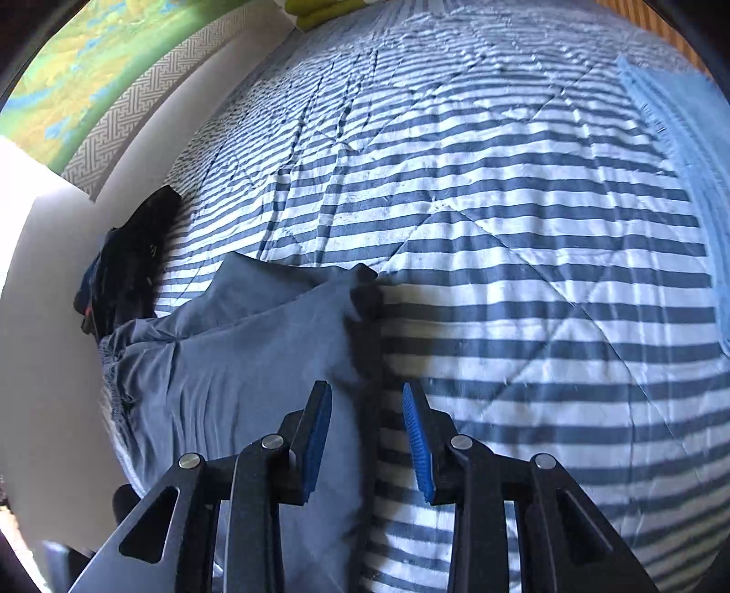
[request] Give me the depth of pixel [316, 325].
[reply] 0.164 metres.
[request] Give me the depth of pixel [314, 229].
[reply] 0.220 metres.
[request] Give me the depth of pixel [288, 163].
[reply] 0.272 metres.
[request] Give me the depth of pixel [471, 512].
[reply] 0.049 metres.
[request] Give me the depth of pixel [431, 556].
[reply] 0.114 metres.
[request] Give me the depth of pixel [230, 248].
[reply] 0.278 metres.
